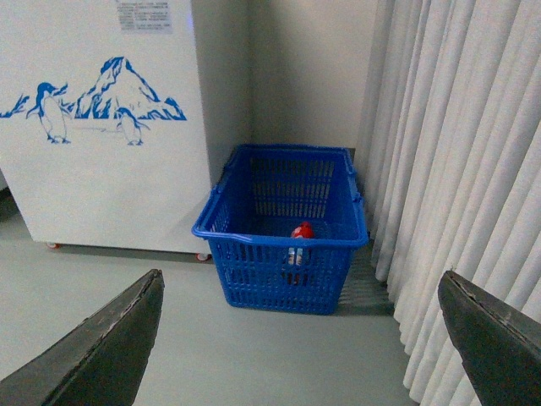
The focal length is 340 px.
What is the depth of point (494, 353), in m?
0.08
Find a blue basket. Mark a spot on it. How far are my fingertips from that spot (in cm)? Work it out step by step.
Where the fingertips would meet: pixel (297, 282), depth ≈ 10.0 cm
Blue basket: pixel (273, 188), depth ≈ 102.2 cm
Ahead = object depth − fingertip depth = 102.2 − 10.0 = 92.2 cm
Right of the fingertips ≈ 0.0 cm
Down from the fingertips ≈ -8.0 cm
Distance = √(ahead² + right² + down²) = √(92.2² + 0.0² + (-8.0)²) = 92.5 cm
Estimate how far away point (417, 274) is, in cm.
62.8
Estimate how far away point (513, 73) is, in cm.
35.2
